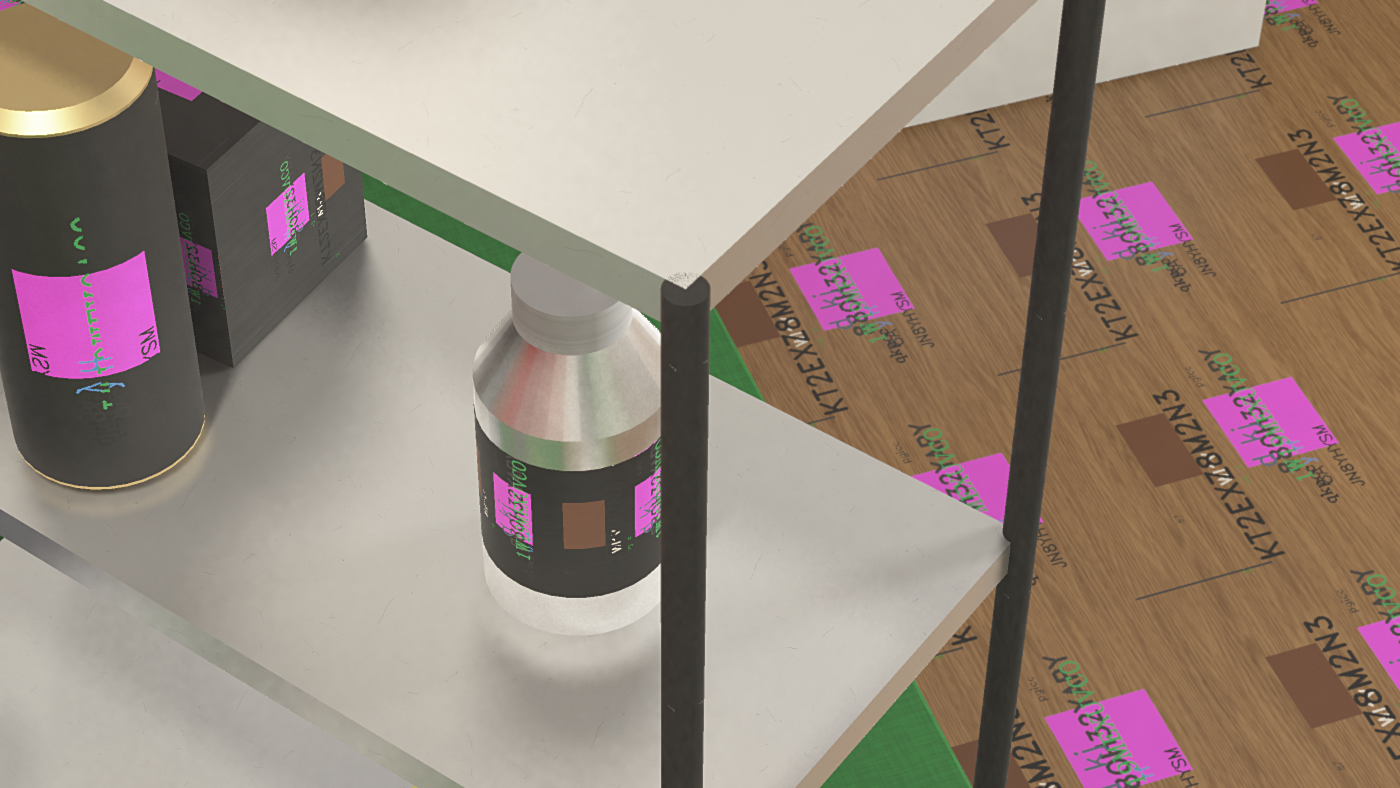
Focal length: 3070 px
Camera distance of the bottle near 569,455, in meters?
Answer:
0.762
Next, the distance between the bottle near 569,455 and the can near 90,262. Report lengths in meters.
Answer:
0.134
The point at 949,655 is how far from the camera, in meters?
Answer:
1.965
